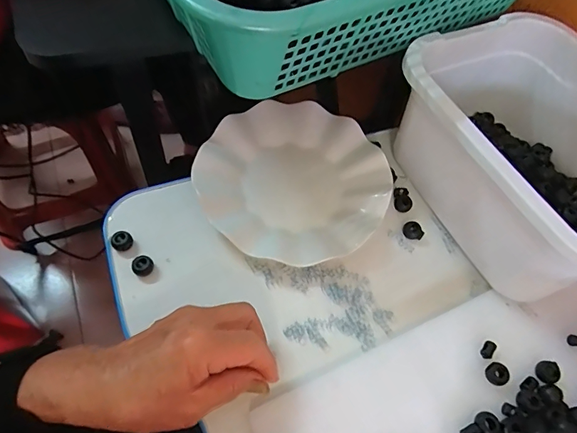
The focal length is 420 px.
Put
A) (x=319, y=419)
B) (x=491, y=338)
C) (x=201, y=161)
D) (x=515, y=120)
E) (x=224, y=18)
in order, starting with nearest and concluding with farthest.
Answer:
1. (x=224, y=18)
2. (x=319, y=419)
3. (x=491, y=338)
4. (x=201, y=161)
5. (x=515, y=120)

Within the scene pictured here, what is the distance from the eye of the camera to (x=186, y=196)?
389 millimetres

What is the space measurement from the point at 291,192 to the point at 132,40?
200mm

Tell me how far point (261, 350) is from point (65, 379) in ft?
0.41

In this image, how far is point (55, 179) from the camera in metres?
1.27

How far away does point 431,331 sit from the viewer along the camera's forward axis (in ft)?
1.16

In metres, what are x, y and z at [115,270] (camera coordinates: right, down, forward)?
(-0.153, 0.048, 0.366)

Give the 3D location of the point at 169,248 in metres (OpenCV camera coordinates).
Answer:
(-0.107, 0.029, 0.375)

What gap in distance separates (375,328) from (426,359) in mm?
47

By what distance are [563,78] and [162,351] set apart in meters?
0.44

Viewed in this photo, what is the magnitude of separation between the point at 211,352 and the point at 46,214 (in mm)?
901

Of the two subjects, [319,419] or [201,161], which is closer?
[319,419]

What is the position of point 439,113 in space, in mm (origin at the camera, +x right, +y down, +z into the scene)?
(123, -83, 337)

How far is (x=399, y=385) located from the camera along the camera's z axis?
1.089 feet

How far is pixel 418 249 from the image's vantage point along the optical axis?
0.41m

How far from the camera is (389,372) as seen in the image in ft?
1.10

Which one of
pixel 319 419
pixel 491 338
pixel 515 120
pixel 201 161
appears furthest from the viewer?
pixel 515 120

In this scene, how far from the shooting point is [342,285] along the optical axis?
1.239 feet

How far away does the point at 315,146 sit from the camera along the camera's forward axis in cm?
44.7

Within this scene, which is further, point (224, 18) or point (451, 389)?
point (451, 389)

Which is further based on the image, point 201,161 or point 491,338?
point 201,161

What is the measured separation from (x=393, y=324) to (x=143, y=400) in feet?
0.70

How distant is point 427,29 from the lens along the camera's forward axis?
1.215 feet
